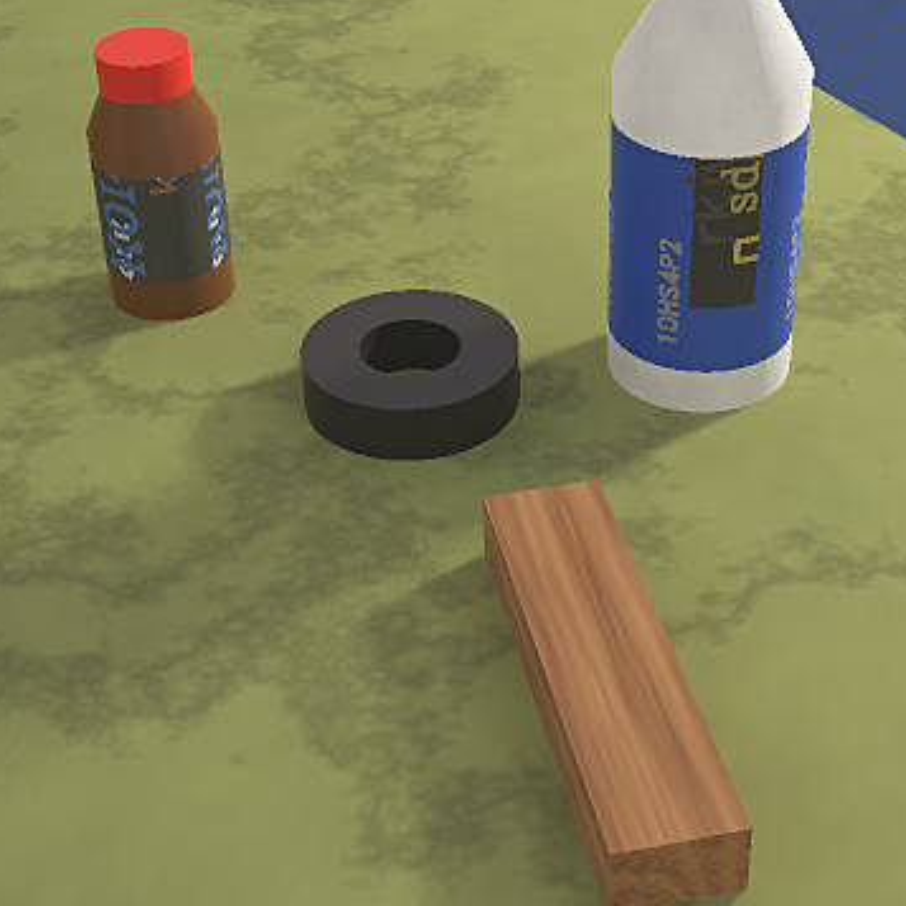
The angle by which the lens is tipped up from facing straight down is 54°.
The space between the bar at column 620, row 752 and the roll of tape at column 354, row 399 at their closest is 0.049 m.
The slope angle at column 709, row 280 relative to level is 90°.
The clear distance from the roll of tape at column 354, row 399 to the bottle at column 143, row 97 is 0.054 m.
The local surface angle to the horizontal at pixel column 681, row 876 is 90°.
